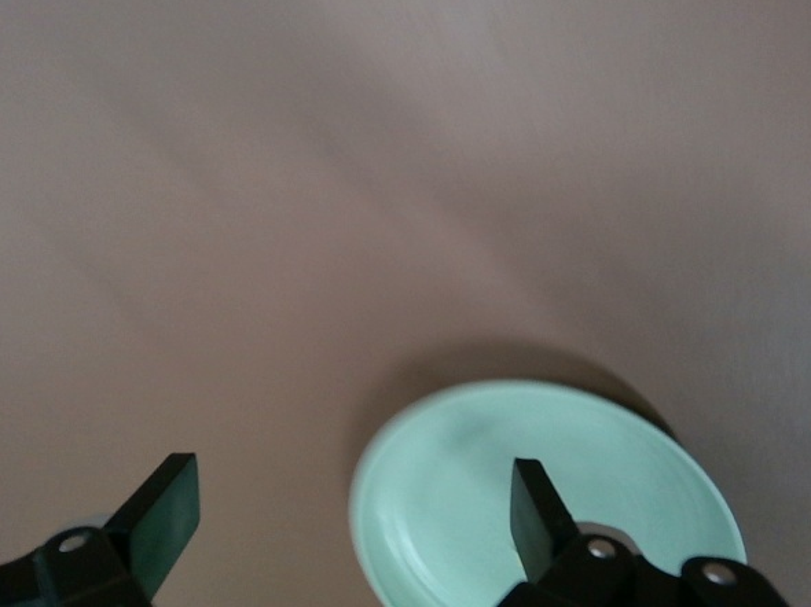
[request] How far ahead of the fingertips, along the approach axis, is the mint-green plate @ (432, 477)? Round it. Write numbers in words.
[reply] fifteen centimetres
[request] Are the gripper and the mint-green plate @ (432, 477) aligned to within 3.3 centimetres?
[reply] nope
